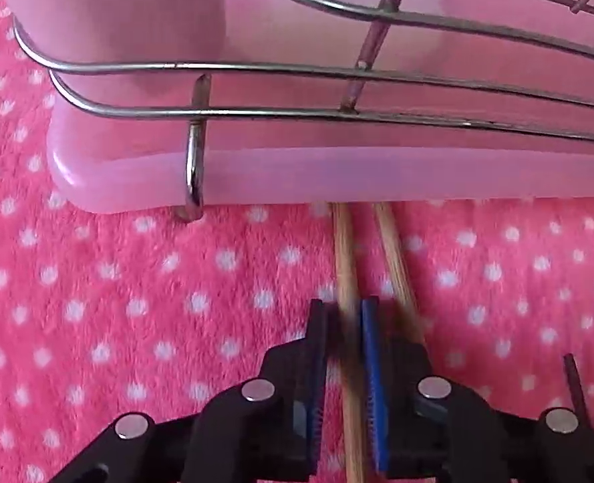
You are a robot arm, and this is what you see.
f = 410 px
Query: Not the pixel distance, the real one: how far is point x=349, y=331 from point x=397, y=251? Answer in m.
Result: roughly 0.030 m
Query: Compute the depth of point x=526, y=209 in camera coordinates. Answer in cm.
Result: Close to 14.0 cm.
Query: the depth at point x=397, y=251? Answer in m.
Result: The camera is 0.128 m from point x=397, y=251.
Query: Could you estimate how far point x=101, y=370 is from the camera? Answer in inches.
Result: 4.6 in from the camera.
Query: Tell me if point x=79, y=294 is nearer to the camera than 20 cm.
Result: yep
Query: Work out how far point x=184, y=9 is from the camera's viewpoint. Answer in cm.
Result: 7.2 cm, roughly.
